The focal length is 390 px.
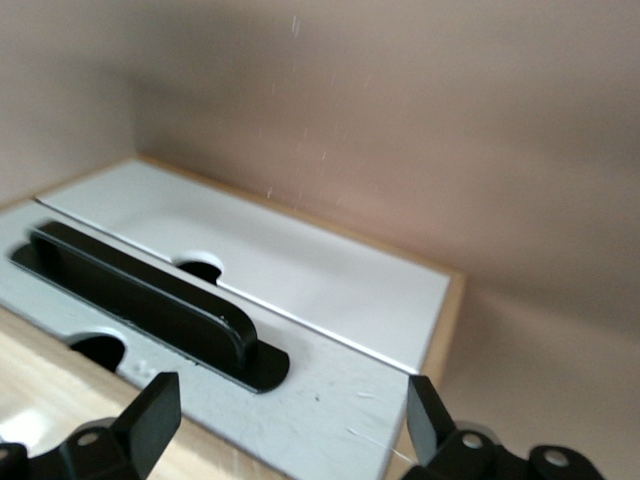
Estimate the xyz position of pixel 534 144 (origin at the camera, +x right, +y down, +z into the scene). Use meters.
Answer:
(0.130, -0.058, 0.233)

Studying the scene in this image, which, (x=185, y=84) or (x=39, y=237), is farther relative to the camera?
(x=185, y=84)

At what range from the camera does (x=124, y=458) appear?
0.323 ft

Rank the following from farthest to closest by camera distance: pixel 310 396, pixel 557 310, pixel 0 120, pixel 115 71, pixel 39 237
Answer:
pixel 0 120, pixel 115 71, pixel 557 310, pixel 39 237, pixel 310 396

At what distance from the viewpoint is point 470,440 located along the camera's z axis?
0.337ft

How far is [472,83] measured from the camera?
0.760 feet

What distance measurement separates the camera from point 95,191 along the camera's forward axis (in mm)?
328

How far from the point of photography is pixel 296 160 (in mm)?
313

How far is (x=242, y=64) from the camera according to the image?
0.960 ft

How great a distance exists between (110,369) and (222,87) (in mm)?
220

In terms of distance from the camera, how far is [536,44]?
0.209 meters

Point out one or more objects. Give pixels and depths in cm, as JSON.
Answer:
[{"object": "drawer", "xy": [331, 270], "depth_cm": 27.5}]

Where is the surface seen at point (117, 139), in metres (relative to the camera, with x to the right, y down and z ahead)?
(-0.206, -0.103, 0.394)

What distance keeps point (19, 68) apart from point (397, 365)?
47.7 centimetres

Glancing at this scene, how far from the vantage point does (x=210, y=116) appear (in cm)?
32.9

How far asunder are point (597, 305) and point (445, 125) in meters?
0.164

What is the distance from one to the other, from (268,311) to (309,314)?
0.025 meters

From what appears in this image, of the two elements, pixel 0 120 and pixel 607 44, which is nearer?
pixel 607 44
